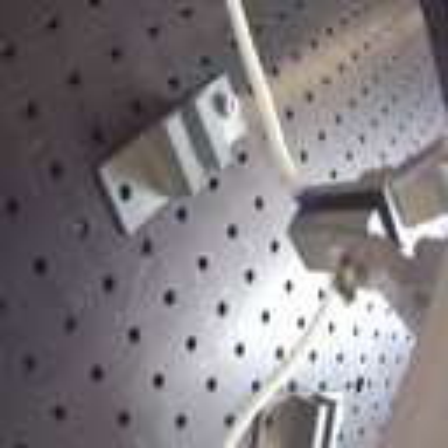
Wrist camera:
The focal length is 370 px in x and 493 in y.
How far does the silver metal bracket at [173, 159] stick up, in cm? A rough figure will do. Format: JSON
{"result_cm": 3}
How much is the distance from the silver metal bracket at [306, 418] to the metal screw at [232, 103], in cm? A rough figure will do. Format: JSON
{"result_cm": 16}
